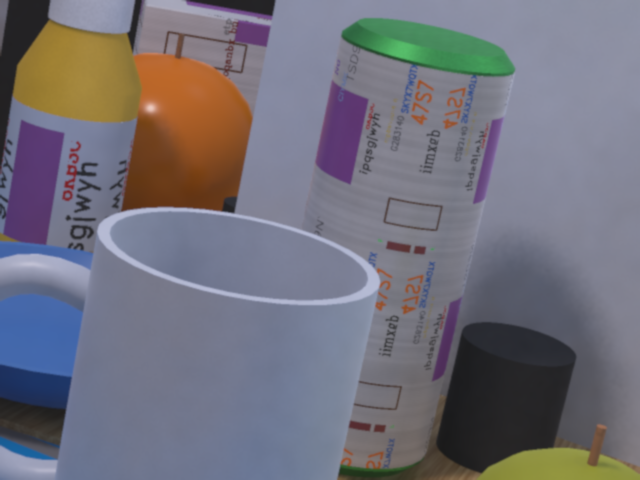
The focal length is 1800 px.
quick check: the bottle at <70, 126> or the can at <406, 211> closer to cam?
The can
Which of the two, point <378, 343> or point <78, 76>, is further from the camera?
Point <78, 76>
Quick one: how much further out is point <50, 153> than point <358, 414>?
4.2 inches
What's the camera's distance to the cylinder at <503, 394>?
22.3 inches
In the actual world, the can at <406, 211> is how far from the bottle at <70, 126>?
6.7 inches
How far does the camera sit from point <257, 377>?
16.3 inches
